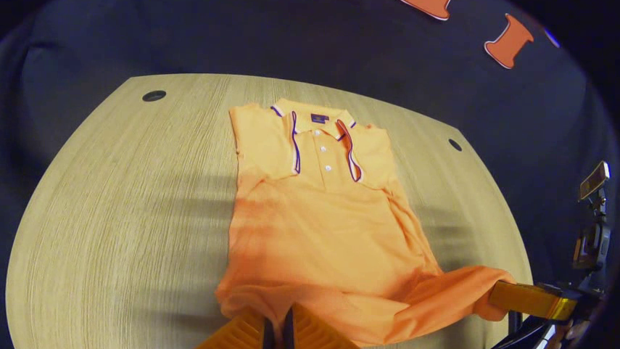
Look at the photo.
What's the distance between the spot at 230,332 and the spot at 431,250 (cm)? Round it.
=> 32
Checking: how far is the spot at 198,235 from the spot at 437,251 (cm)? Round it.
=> 35
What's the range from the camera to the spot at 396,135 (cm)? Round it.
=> 55
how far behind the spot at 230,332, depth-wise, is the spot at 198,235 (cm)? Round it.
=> 14
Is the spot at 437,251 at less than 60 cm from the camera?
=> yep
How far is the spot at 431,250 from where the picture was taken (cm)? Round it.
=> 31
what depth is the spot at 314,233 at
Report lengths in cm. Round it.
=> 27
